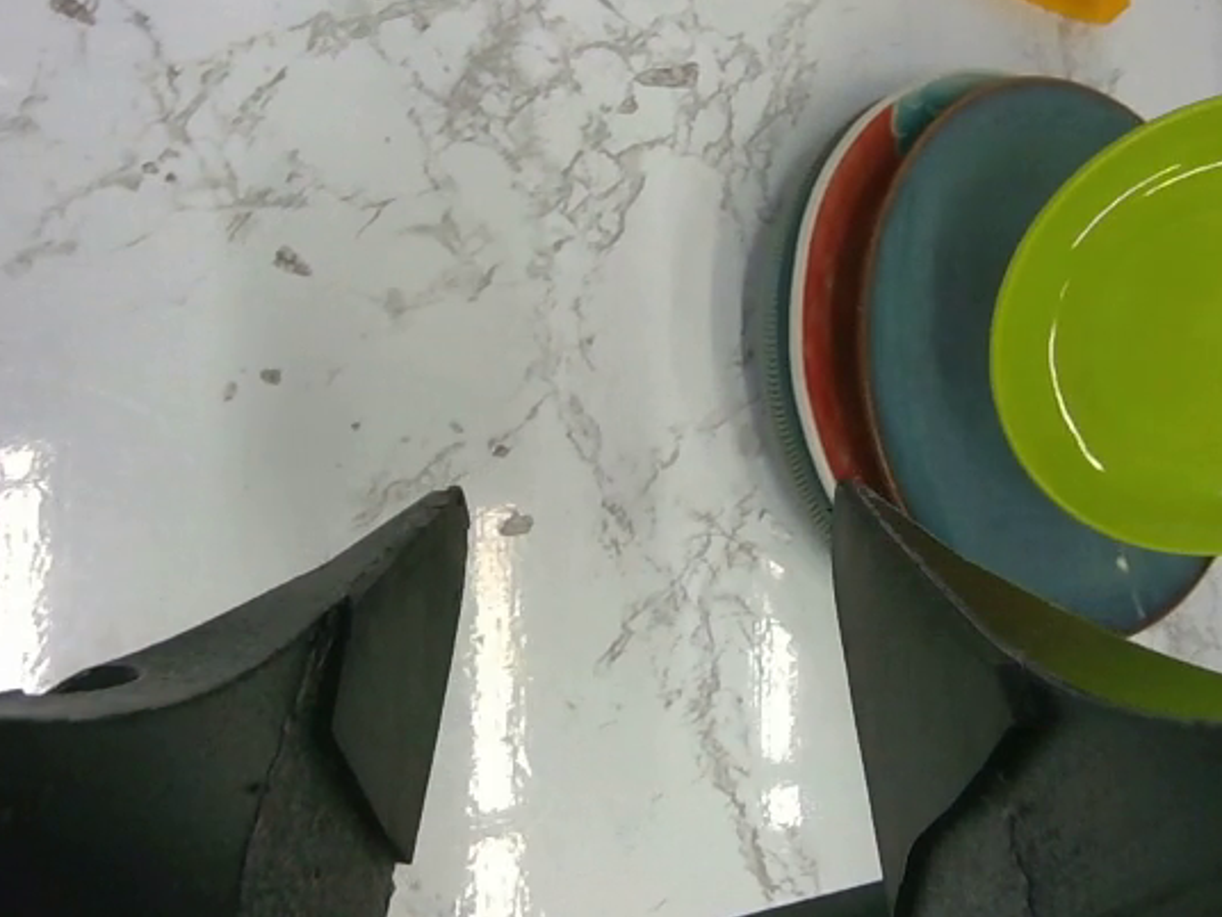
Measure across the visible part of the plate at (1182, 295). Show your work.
Actual size ~ 14.3 cm
Edge pixels: (1182, 110), (1182, 550)
Size in pixels = 550 - 110 = 440 px
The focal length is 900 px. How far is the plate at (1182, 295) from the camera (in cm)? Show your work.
Distance from the camera = focal length * actual size / size in pixels = 900 * 14.3 / 440 = 29.2 cm
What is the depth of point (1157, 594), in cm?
34.8
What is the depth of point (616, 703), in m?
0.297
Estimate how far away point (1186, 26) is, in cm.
46.6
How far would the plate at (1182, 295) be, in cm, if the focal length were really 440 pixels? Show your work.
Distance from the camera = focal length * actual size / size in pixels = 440 * 14.3 / 440 = 14.3 cm
